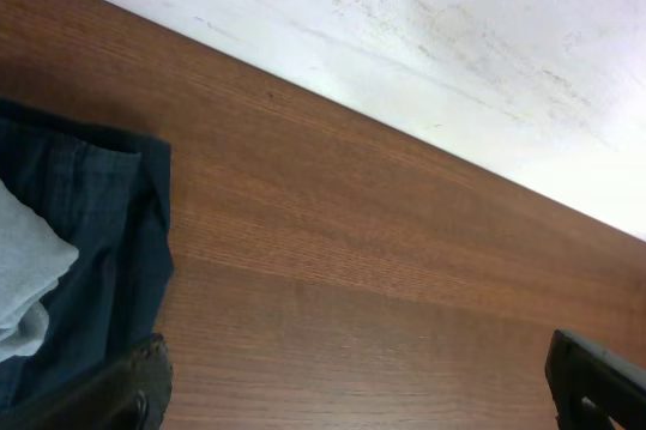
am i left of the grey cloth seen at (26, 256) no
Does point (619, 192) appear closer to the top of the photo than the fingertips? yes
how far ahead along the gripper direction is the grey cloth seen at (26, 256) about 0.065 m
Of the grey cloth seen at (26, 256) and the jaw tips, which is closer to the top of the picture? the grey cloth seen at (26, 256)
